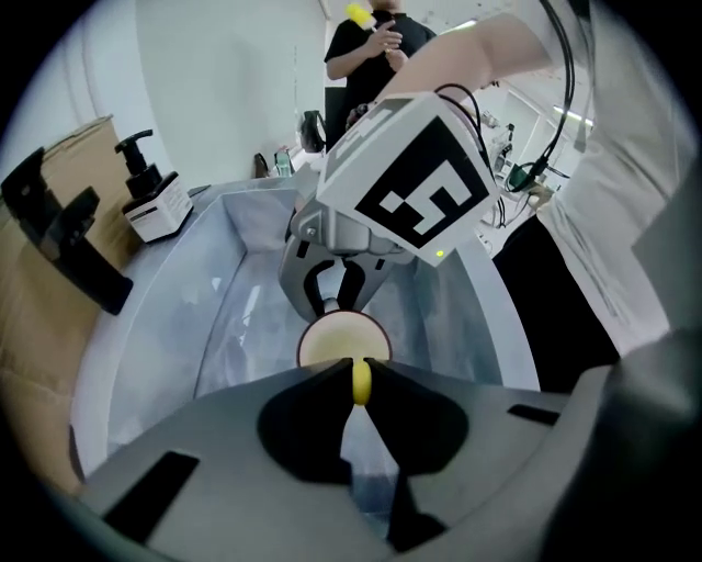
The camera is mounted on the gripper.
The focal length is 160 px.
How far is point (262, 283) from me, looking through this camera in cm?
27.8 centimetres
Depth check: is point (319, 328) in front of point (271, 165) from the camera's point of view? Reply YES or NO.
YES
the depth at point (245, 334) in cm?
22.3 centimetres
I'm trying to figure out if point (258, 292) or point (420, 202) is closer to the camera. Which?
point (420, 202)
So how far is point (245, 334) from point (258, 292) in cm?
7.6 centimetres
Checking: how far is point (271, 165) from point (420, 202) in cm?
136.7 centimetres
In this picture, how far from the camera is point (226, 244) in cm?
24.9 centimetres
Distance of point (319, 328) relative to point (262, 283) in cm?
19.5 centimetres
